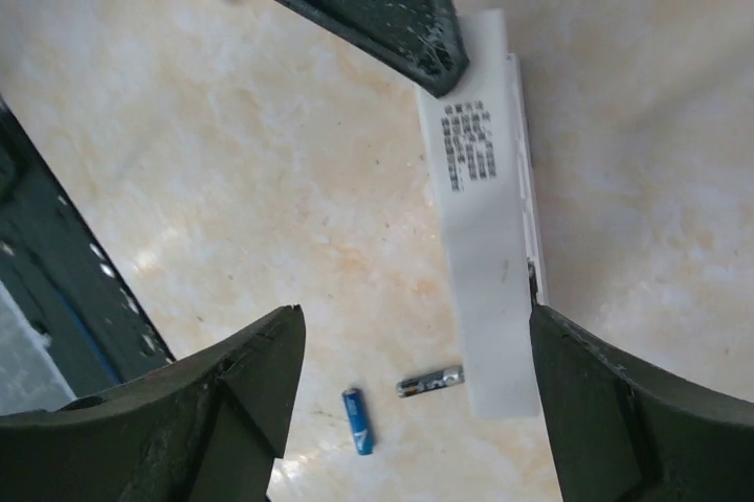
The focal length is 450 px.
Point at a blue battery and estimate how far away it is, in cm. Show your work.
Position in the image: (357, 420)
Edges: (350, 388), (368, 454)
Size in the image = √((368 − 350)² + (454 − 388)²) = 68 px
Actual size ≈ 4.4 cm
Depth = focal length × actual size ÷ size in the image = 450 × 4.4 ÷ 68 = 29.1 cm
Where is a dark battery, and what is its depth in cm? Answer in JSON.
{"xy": [429, 383], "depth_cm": 26.2}
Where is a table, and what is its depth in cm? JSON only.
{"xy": [244, 157], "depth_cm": 27.7}
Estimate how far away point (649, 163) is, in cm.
20.6
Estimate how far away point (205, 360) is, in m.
0.096
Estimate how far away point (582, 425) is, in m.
0.101
